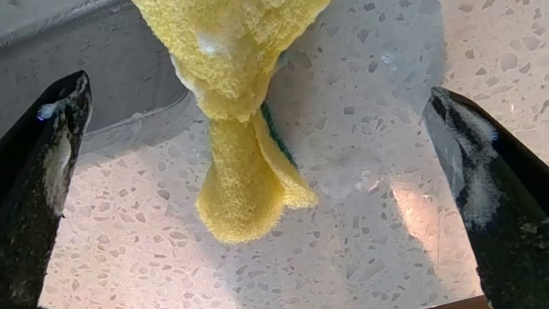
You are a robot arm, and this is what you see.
the point at (x=45, y=146)-to-point at (x=191, y=265) depth gap ... 7.7 cm
the point at (x=220, y=48) z-depth ... 9.7 cm
sensor-to-point at (x=174, y=157) distance ... 14.0 cm
estimated depth of the point at (x=325, y=27) ... 12.4 cm
the point at (x=54, y=186) range from camera ... 9.2 cm
the point at (x=358, y=96) z distance from camera ... 13.5 cm
